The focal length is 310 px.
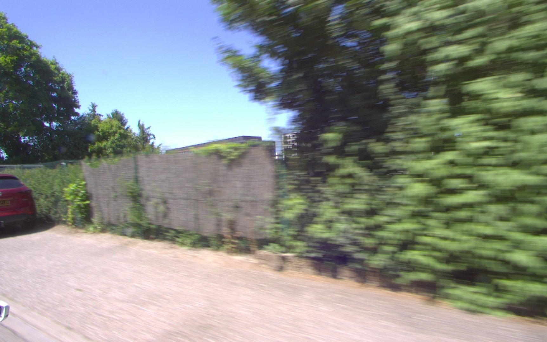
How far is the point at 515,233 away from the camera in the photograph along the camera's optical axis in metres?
2.72

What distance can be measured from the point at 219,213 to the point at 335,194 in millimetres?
2305

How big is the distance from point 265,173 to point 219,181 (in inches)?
39.5

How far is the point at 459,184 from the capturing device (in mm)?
2917

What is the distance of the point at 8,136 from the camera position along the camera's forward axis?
28.9 meters

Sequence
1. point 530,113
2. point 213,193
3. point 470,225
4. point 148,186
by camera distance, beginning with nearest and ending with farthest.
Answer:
point 530,113
point 470,225
point 213,193
point 148,186

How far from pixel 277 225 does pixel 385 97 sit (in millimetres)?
2466

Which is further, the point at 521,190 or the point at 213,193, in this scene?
the point at 213,193

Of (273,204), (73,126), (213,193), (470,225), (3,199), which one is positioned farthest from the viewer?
(73,126)

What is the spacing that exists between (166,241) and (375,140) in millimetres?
4774

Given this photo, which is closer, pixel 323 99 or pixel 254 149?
pixel 323 99

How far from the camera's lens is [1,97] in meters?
25.1

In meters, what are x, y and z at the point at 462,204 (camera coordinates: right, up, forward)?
(1.80, -0.31, 2.89)

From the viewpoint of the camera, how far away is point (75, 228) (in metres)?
8.52

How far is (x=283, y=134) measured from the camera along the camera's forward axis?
4055mm

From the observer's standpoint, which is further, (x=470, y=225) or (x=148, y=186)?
(x=148, y=186)

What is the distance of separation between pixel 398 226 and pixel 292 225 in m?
1.69

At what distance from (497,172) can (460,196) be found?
38 centimetres

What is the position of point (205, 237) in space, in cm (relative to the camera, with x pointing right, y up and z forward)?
(-121, -114, 558)

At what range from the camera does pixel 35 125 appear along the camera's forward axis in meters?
27.5

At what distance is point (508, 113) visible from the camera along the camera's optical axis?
2.75 metres

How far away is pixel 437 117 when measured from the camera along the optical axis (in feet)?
10.4

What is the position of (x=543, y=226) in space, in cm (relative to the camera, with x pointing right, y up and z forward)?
(235, -46, 261)
